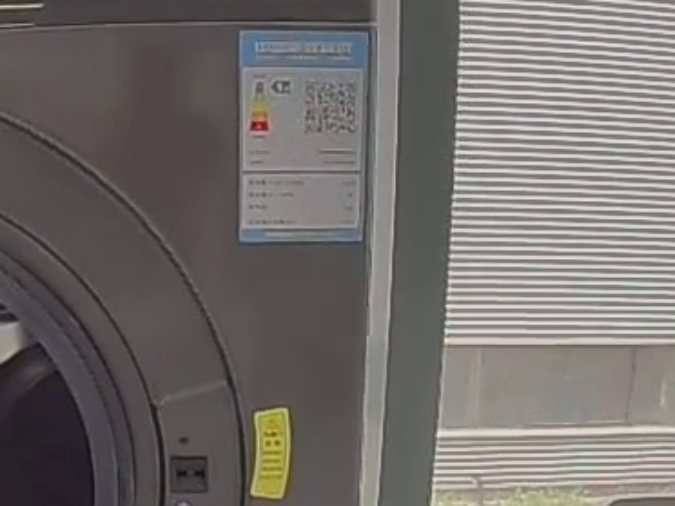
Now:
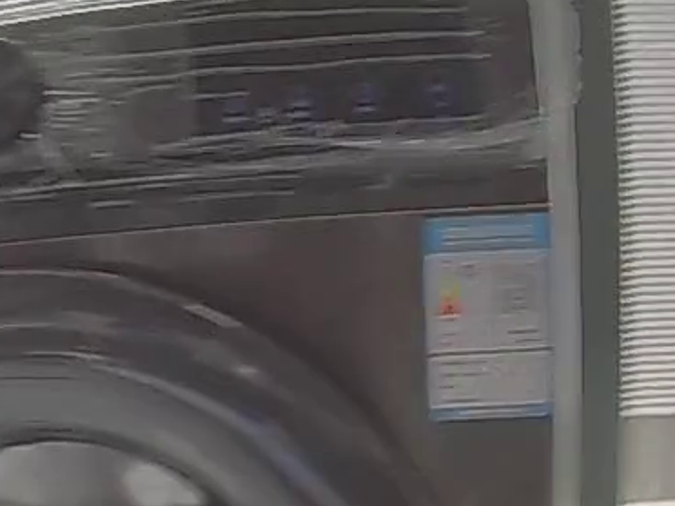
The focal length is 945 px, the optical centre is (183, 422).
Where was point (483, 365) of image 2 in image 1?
[292, 186]
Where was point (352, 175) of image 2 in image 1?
out of view
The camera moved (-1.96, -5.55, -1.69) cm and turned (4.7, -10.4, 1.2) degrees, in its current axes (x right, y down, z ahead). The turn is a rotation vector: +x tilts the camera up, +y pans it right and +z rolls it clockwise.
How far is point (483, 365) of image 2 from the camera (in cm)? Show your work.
Match in image 1: (292, 186)
Lens distortion: too large to triangulate
Depth by eye ≈ 49.4 cm
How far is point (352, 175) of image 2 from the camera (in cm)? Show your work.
Match in image 1: out of view, so can't triangulate
Depth by eye ≈ 47.6 cm
